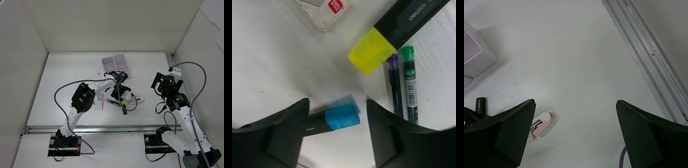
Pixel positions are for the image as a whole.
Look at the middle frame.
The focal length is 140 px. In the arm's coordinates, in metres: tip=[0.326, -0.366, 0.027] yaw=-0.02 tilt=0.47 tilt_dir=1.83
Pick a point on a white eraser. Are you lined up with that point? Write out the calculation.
White eraser: at (325, 10)
Going straight down, the gripper lands at: (337, 100)
Offset right in the picture ≈ -0.005 m
Offset up in the picture ≈ 0.087 m
Picture right, in the arm's axes = (cos(yaw), sin(yaw)) = (cos(-0.02), sin(-0.02)) = (1.000, -0.020)
Picture up, in the arm's axes = (-sin(yaw), cos(yaw)) = (0.020, 1.000)
Move = offset right · picture right + offset up · picture up = -0.005 · (1.000, -0.020) + 0.087 · (0.020, 1.000) = (-0.003, 0.087) m
Target = tip + move = (0.326, -0.366) + (-0.003, 0.087) = (0.323, -0.279) m
Distance to move = √((-0.003)² + 0.087²) = 0.087 m
Lined up (within 0.02 m)? 0.087 ≥ 0.02, so no
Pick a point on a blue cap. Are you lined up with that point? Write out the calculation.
Blue cap: at (341, 117)
Going straight down, the gripper lands at: (337, 100)
Offset right in the picture ≈ 0.006 m
Offset up in the picture ≈ -0.012 m
Picture right, in the arm's axes = (cos(yaw), sin(yaw)) = (cos(-0.02), sin(-0.02)) = (1.000, -0.020)
Picture up, in the arm's axes = (-sin(yaw), cos(yaw)) = (0.020, 1.000)
Move = offset right · picture right + offset up · picture up = 0.006 · (1.000, -0.020) + (-0.012) · (0.020, 1.000) = (0.006, -0.012) m
Target = tip + move = (0.326, -0.366) + (0.006, -0.012) = (0.332, -0.378) m
Distance to move = √(0.006² + (-0.012)²) = 0.013 m
Lined up (within 0.02 m)? 0.013 < 0.02, so yes
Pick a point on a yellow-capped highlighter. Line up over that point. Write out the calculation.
Yellow-capped highlighter: at (369, 55)
Going straight down, the gripper lands at: (337, 100)
Offset right in the picture ≈ 0.029 m
Offset up in the picture ≈ 0.056 m
Picture right, in the arm's axes = (cos(yaw), sin(yaw)) = (cos(-0.02), sin(-0.02)) = (1.000, -0.020)
Picture up, in the arm's axes = (-sin(yaw), cos(yaw)) = (0.020, 1.000)
Move = offset right · picture right + offset up · picture up = 0.029 · (1.000, -0.020) + 0.056 · (0.020, 1.000) = (0.030, 0.055) m
Target = tip + move = (0.326, -0.366) + (0.030, 0.055) = (0.356, -0.311) m
Distance to move = √(0.030² + 0.055²) = 0.063 m
Lined up to begin with (within 0.02 m)? 0.063 ≥ 0.02, so no
